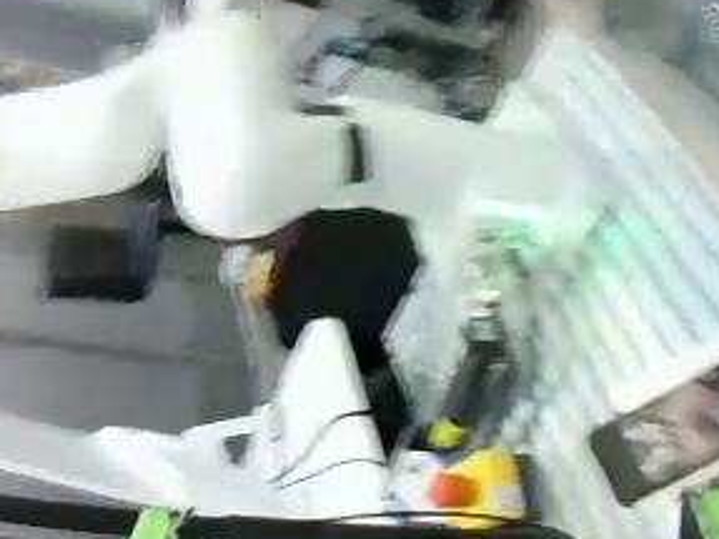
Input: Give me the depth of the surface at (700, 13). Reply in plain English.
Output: In this image, the depth of the surface at (700, 13) is roughly 0.517 m.
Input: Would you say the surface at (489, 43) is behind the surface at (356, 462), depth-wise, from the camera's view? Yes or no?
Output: yes
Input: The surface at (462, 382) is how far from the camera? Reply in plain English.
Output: Relative to the camera, the surface at (462, 382) sits at a depth of 0.986 m.
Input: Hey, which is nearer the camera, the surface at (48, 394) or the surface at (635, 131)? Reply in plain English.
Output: From the camera's viewpoint, the closer of the surface at (48, 394) and the surface at (635, 131) is the surface at (635, 131).
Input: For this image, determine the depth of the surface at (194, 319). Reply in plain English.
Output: The camera sees the surface at (194, 319) at a depth of 4.591 m.
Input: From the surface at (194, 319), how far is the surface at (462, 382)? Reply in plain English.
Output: The surface at (194, 319) and the surface at (462, 382) sit about 3.734 m from each other.
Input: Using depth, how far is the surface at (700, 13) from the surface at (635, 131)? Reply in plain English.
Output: Measured in 3D, the distance from the surface at (700, 13) to the surface at (635, 131) is 0.341 m.
